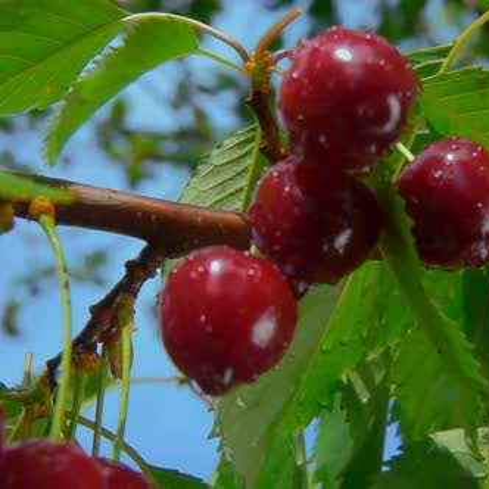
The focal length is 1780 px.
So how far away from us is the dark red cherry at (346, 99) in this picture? 10.7 inches.
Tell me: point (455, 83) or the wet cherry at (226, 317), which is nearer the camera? The wet cherry at (226, 317).
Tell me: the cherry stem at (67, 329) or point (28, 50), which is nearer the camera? The cherry stem at (67, 329).
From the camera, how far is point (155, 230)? 11.9 inches.
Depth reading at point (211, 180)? 13.7 inches.
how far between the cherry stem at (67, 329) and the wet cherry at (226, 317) 1.1 inches.
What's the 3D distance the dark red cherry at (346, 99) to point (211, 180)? 3.3 inches.
